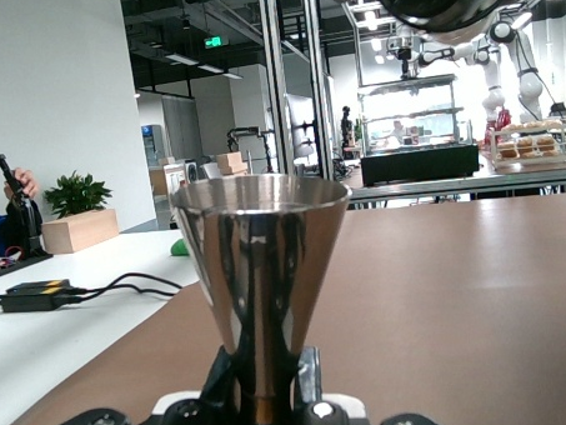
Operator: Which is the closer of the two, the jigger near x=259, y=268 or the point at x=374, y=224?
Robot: Going with the jigger near x=259, y=268.
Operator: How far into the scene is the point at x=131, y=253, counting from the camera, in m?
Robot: Approximately 1.271 metres.
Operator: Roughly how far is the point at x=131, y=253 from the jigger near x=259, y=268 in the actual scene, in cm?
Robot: Approximately 122.6 centimetres.
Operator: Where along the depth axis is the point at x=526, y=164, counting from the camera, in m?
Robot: It's about 2.071 metres away.
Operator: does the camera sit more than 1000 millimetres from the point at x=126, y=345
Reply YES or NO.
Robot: NO
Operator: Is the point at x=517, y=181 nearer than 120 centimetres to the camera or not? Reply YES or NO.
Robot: NO
